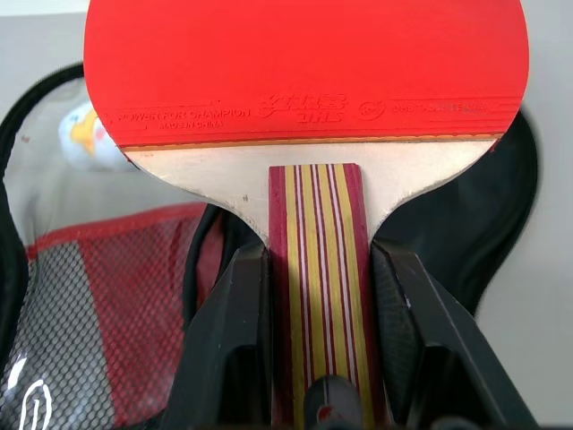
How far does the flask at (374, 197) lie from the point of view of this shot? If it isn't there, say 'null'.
null

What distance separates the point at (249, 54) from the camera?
Approximately 4.3 inches.

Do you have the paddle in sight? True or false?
True

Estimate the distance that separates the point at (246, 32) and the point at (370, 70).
That's roughly 1.6 inches.

